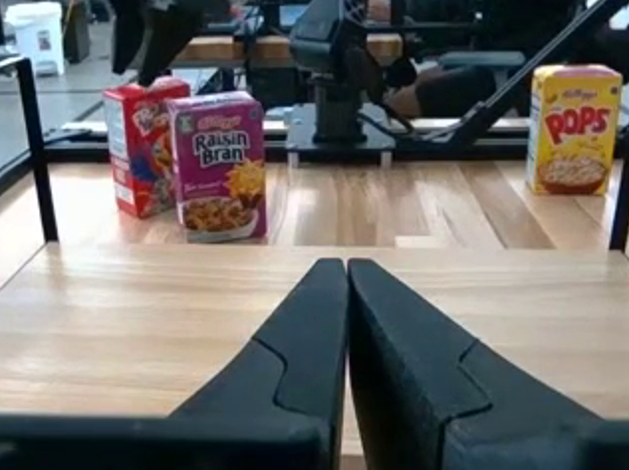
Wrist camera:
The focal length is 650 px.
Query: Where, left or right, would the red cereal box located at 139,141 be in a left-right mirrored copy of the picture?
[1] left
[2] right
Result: 2
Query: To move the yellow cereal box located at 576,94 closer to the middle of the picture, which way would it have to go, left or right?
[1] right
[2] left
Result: 2
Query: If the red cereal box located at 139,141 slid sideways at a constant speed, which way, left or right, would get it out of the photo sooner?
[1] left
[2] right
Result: 1
